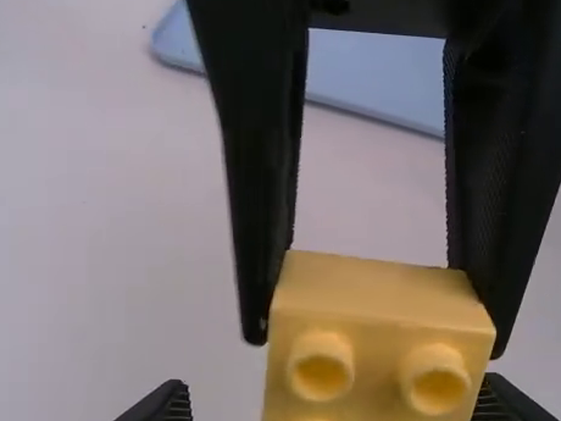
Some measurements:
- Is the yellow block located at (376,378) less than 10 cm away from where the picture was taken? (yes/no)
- yes
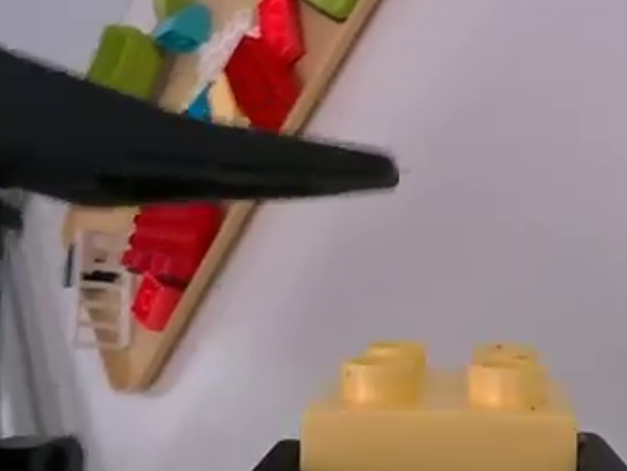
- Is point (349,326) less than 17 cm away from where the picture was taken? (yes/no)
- no
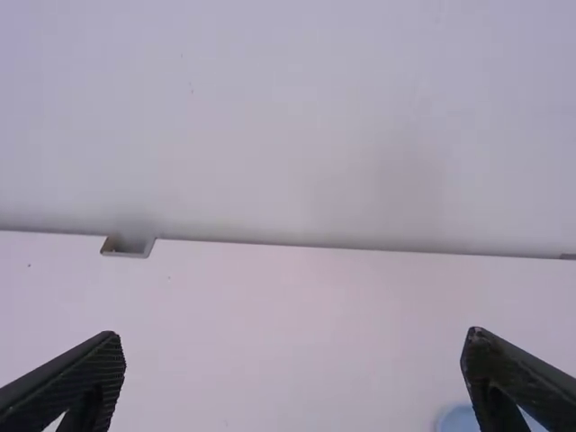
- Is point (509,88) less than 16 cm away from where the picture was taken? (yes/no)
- no
